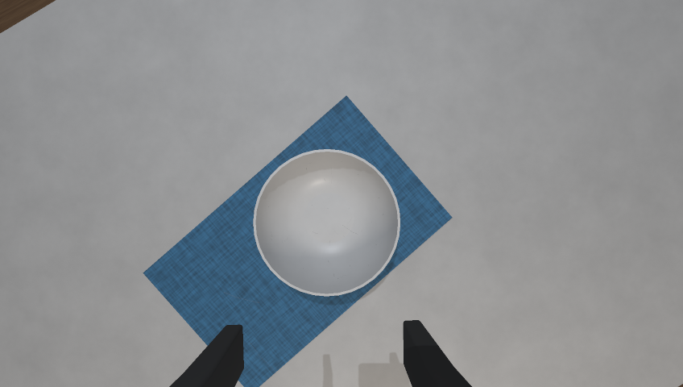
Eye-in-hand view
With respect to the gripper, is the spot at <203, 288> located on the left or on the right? left
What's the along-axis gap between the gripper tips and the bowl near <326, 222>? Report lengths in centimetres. 27 cm
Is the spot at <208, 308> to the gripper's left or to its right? left
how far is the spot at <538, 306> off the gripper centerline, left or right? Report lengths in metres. 0.30 m right
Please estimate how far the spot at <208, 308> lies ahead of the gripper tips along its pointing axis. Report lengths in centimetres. 27 cm
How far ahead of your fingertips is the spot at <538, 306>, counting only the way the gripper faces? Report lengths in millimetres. 265 mm
